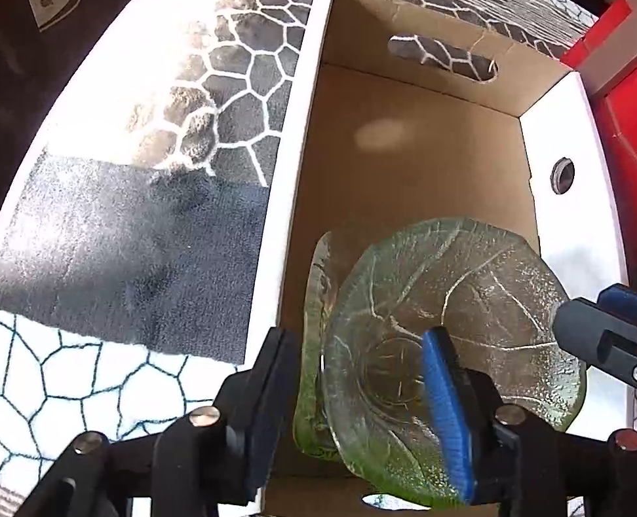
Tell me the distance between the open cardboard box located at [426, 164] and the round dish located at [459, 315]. ~13.6 cm
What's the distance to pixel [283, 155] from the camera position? Somewhere near 15.0 cm.
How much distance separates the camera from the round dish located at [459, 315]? The depth is 12.6 cm.
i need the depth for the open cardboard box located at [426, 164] Looks like 23.7 cm.
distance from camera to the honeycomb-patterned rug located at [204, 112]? That's 22.2 cm.
